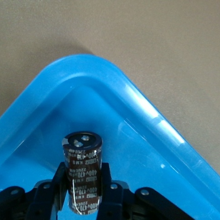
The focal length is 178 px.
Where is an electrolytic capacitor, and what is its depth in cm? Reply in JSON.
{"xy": [82, 172], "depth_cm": 12.7}
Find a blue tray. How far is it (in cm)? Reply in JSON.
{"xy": [139, 107], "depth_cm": 11.9}
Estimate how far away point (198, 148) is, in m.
0.170
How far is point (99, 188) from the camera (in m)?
0.135
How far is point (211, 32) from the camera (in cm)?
13.9
